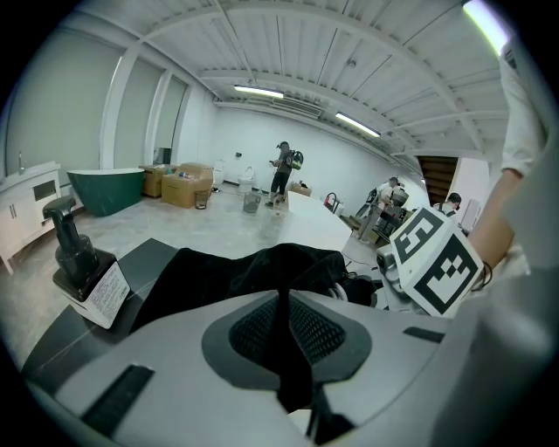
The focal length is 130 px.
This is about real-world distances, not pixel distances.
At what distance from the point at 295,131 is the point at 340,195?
2525mm

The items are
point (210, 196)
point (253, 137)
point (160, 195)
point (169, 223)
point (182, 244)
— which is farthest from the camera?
point (253, 137)

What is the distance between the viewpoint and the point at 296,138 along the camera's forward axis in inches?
141.57

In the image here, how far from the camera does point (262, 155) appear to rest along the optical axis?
383.6cm

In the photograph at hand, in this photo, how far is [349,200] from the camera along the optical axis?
4.23 m

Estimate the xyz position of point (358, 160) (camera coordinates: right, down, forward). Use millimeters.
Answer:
(2503, -2156, 3721)

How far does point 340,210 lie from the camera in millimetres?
3929

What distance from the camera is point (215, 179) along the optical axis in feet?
11.64

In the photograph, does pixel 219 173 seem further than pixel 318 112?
Yes

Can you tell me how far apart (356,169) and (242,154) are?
12.314 ft

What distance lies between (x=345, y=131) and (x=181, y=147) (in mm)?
4699

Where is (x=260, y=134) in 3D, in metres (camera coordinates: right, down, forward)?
(-0.660, -2.840, 3.574)

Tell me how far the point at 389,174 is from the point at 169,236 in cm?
606.5

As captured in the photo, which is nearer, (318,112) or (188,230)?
(188,230)

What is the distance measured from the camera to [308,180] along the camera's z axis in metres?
4.07

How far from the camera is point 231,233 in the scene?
170.8 cm

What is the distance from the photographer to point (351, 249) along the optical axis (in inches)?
92.97
